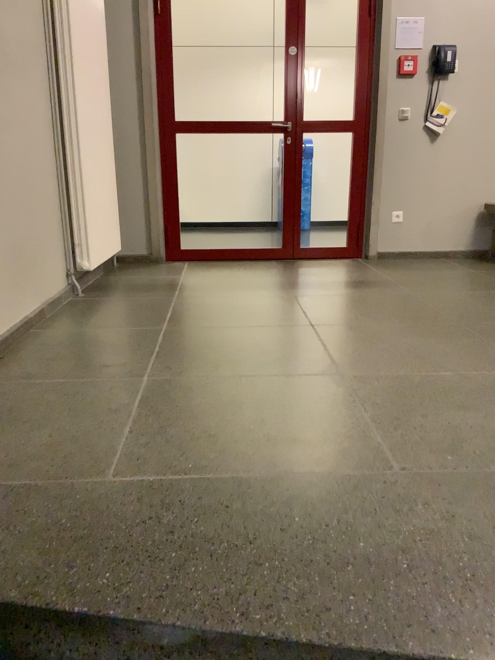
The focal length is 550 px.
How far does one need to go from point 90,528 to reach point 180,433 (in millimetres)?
461

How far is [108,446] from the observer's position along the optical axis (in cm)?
151

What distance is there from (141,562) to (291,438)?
61 centimetres

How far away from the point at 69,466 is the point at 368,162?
3.71 m

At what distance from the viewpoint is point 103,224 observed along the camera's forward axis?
3723mm

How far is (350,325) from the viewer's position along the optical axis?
2.68 metres

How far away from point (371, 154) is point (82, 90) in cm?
225

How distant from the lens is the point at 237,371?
2068mm

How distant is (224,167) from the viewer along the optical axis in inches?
182

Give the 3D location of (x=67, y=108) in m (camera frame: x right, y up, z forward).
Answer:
(-1.03, 1.24, 3.17)

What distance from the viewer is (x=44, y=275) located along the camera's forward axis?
9.36ft

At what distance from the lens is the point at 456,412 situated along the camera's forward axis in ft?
5.60

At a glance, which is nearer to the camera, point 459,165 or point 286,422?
point 286,422

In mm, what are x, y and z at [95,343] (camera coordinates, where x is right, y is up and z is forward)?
(-659, -88, 2400)

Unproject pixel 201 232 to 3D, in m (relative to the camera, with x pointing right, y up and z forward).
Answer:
(-0.39, 0.79, 4.78)

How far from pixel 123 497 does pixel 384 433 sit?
754 mm

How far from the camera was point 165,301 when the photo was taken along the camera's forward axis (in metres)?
3.15

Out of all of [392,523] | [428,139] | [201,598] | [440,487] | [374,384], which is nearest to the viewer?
[201,598]

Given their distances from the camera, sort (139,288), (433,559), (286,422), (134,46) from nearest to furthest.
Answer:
1. (433,559)
2. (286,422)
3. (139,288)
4. (134,46)

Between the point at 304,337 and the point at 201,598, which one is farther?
the point at 304,337

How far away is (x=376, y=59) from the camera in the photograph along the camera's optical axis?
4195 millimetres

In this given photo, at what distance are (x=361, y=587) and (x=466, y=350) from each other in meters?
1.50
